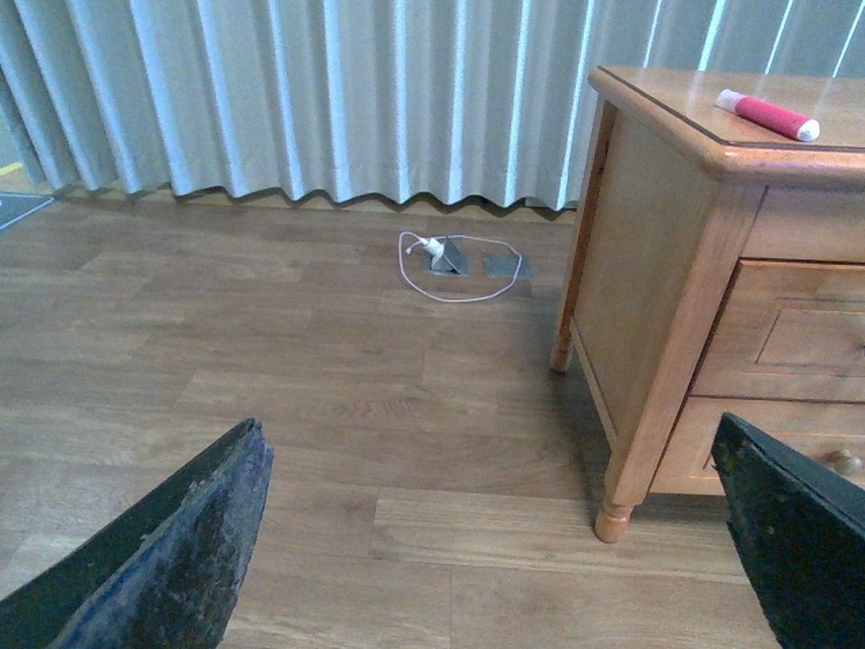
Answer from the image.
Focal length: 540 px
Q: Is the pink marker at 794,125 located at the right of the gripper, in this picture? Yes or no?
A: Yes
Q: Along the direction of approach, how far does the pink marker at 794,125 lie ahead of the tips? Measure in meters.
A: Approximately 0.346 m.
